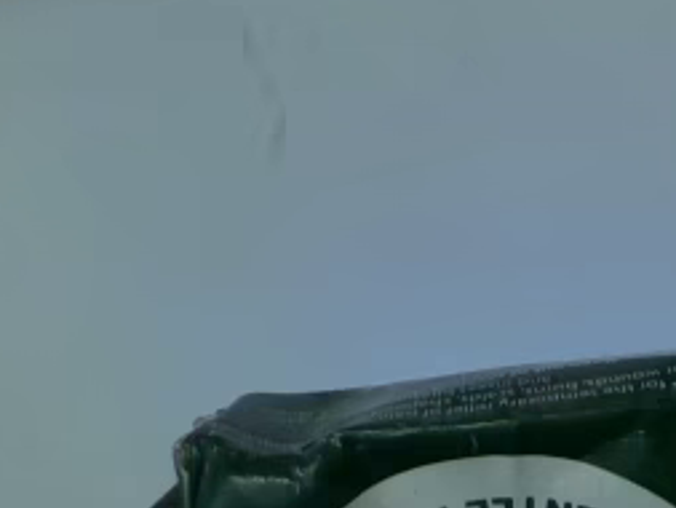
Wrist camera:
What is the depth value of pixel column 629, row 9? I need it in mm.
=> 222 mm.
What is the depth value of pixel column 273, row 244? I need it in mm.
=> 296 mm.
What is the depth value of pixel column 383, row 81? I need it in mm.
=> 260 mm.
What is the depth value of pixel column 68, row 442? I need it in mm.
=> 372 mm.
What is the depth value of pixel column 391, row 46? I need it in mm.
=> 255 mm.
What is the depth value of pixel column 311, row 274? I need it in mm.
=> 294 mm.
